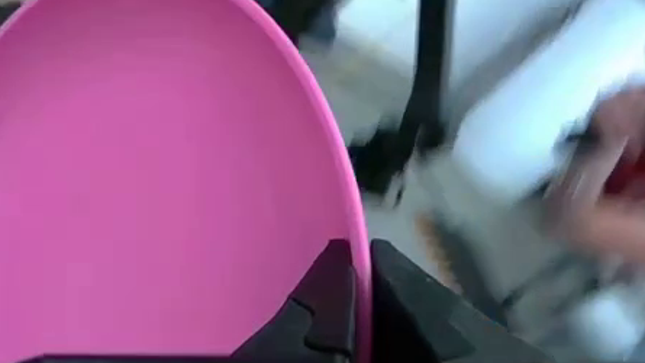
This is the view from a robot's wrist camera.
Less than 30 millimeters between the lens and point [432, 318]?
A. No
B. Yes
A.
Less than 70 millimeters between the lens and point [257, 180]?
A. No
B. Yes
A.
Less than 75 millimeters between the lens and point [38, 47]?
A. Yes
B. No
B.
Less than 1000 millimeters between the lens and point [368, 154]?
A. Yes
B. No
A.
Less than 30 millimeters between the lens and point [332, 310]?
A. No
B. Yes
A.
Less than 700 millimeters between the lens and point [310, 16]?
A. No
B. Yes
B.
